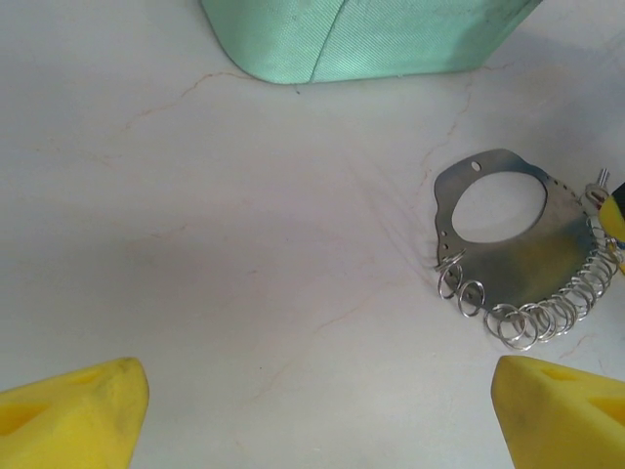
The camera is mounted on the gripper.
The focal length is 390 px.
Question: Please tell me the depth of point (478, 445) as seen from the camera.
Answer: Approximately 0.206m

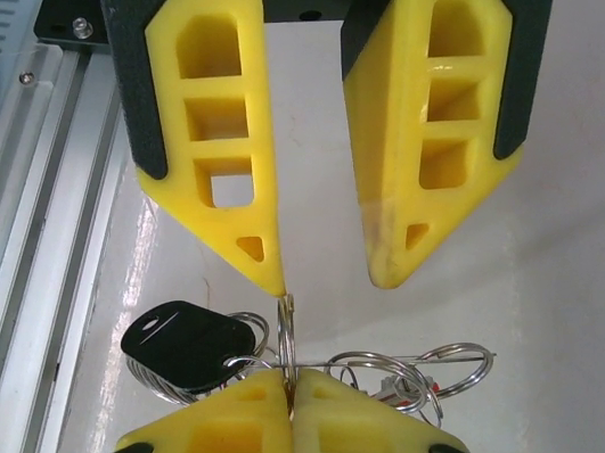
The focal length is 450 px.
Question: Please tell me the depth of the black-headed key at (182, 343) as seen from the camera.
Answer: Approximately 0.113m

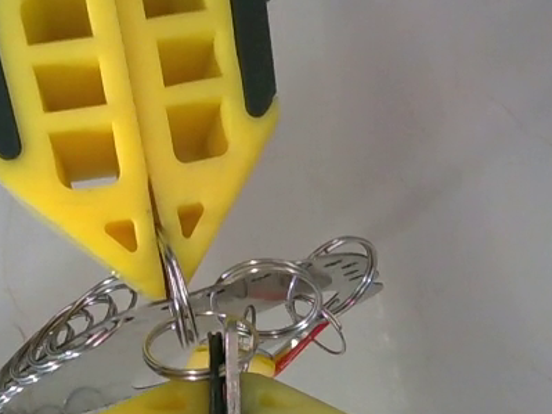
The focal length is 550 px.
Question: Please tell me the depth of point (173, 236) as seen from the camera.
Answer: Approximately 0.096m

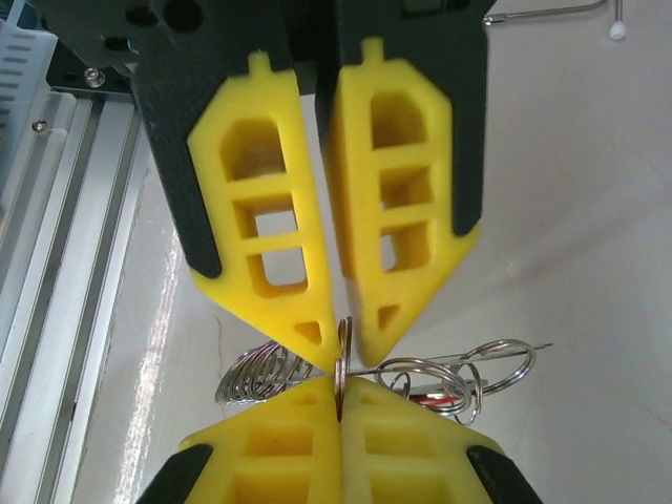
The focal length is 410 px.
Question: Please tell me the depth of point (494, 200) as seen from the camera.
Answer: Approximately 0.293m

